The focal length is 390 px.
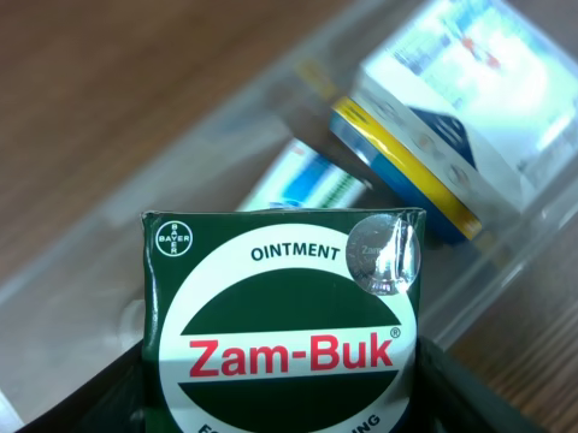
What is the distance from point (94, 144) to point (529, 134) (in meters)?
0.266

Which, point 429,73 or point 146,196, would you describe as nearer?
point 429,73

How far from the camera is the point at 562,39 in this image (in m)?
0.288

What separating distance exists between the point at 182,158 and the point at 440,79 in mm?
168

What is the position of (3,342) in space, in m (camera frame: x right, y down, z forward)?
(-0.179, 0.079, 0.242)

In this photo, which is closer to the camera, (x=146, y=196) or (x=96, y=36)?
(x=146, y=196)

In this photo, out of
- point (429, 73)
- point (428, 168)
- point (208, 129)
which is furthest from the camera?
point (208, 129)

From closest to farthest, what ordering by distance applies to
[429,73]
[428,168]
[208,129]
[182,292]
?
[182,292]
[429,73]
[428,168]
[208,129]

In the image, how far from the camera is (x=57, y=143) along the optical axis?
0.271 m

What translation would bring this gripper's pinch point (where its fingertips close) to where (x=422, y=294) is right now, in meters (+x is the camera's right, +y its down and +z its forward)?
(0.085, 0.015, 0.152)

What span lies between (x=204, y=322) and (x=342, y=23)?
0.902 ft

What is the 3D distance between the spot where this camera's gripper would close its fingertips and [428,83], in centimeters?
15.9

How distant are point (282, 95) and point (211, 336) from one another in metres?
0.227

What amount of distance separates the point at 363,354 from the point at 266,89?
0.761 feet

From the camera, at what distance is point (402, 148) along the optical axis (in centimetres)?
23.3

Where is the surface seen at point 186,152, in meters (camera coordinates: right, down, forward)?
(-0.071, -0.044, 0.269)

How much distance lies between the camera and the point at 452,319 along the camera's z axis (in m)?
0.244

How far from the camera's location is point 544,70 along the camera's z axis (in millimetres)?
198

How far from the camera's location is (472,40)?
0.652 feet

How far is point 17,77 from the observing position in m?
0.283

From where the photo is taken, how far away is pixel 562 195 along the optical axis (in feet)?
0.859

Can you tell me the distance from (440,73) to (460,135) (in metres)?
0.033

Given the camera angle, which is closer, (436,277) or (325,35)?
(436,277)

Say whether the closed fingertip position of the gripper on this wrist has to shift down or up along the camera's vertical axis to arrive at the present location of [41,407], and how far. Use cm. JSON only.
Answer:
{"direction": "down", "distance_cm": 8.1}

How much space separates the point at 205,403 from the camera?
3.15 inches

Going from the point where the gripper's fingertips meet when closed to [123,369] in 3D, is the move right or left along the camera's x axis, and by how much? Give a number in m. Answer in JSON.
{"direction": "left", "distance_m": 0.031}

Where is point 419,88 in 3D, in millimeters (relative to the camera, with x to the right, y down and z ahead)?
(66, -65, 196)
